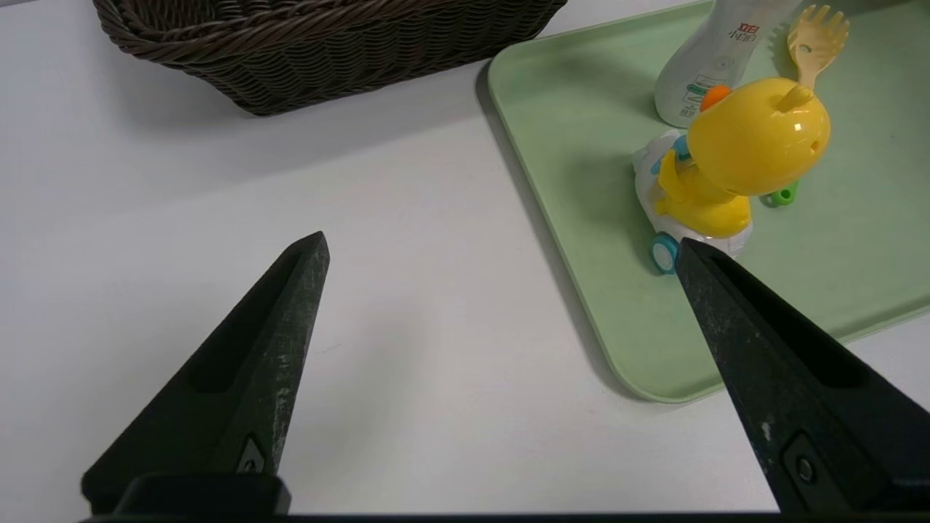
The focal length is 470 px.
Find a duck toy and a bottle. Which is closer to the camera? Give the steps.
Duck toy: pixel (748, 146), depth ~ 20.4 cm
Bottle: pixel (708, 66), depth ~ 28.0 cm
Depths: 20.4 < 28.0
Closer to the camera: duck toy
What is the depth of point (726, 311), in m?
0.10
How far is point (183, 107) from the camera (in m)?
0.34
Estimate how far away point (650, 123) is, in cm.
33.5
